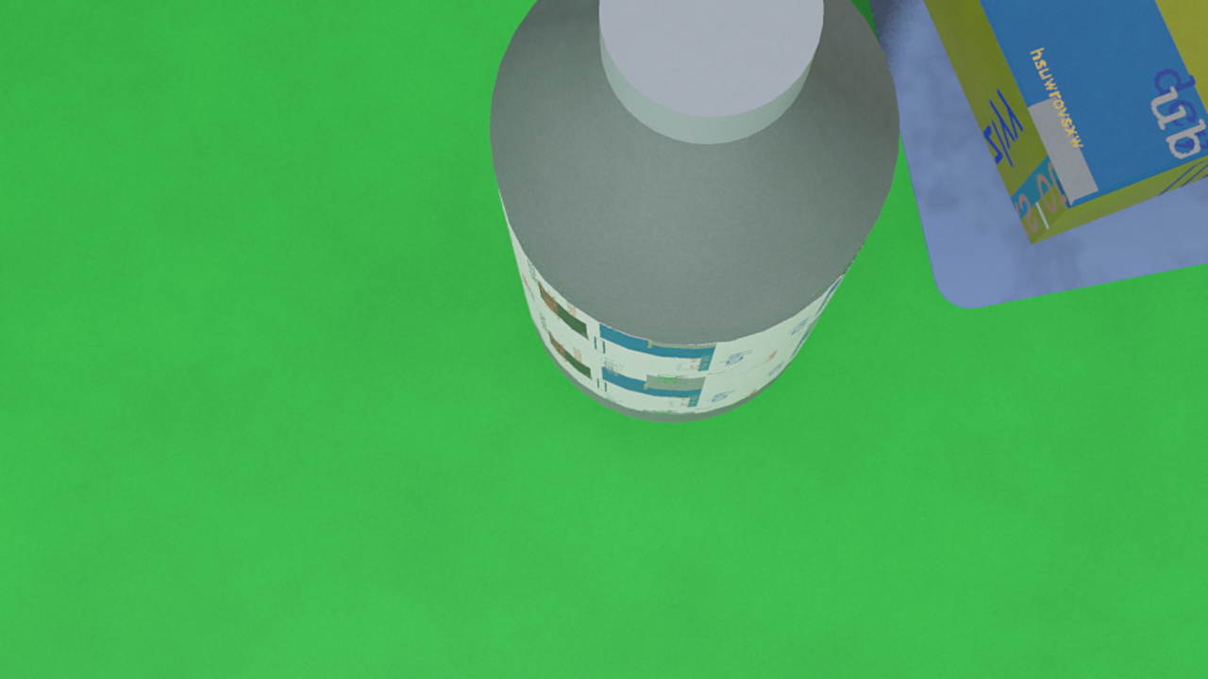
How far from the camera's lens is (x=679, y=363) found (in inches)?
12.91

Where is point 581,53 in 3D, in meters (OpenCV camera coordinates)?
(-0.003, -0.043, 0.271)

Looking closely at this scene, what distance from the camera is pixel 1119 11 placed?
0.39m

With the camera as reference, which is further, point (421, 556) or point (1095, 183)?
point (421, 556)

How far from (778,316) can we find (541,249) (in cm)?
4.1

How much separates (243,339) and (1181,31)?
0.712ft

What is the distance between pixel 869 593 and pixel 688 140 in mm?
181

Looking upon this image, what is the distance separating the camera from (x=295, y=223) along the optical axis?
1.380ft

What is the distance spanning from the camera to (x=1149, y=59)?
38.4cm

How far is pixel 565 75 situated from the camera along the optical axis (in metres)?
0.27

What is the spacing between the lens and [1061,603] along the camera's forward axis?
1.328 feet

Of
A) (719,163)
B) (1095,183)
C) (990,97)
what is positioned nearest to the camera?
(719,163)

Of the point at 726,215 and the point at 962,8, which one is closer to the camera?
the point at 726,215

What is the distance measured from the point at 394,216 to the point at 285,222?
25 mm

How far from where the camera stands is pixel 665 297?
286mm

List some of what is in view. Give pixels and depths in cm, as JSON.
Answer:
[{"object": "bottle", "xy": [688, 187], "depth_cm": 26.7}]

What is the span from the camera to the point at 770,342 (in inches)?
12.87

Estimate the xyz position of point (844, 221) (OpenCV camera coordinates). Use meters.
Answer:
(0.038, -0.019, 0.286)
